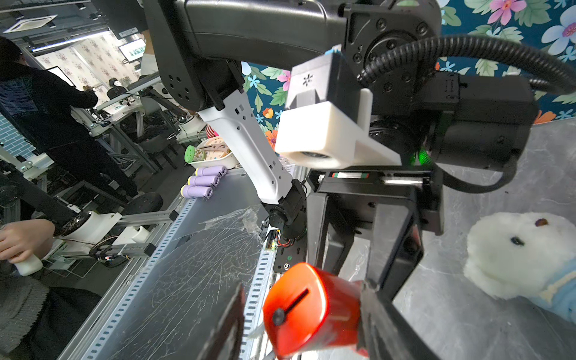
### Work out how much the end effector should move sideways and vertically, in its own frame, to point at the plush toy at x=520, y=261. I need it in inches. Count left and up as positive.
-11.4, -4.9

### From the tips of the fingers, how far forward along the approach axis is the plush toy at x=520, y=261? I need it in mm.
128

